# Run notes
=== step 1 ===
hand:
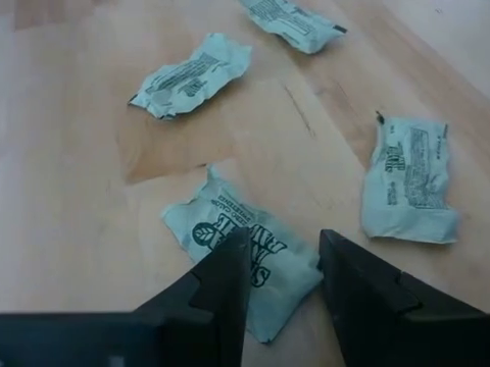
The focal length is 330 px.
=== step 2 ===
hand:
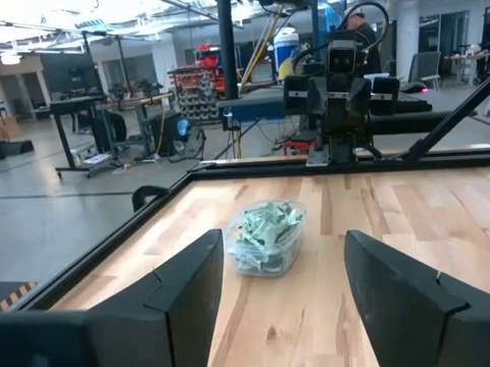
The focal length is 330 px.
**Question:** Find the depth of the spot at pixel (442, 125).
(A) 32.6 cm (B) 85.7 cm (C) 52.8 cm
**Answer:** C

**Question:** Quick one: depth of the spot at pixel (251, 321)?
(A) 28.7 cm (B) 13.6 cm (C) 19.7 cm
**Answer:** A

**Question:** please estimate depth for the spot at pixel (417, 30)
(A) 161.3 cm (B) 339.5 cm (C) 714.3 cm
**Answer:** B

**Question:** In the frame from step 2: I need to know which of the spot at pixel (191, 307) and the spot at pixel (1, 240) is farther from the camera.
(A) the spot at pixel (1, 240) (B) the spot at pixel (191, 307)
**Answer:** A

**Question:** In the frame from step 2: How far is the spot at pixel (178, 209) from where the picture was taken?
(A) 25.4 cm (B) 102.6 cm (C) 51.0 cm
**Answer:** C

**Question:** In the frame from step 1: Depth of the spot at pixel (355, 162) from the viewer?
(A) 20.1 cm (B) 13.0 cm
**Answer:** B

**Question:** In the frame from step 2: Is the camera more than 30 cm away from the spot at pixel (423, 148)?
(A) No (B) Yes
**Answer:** B

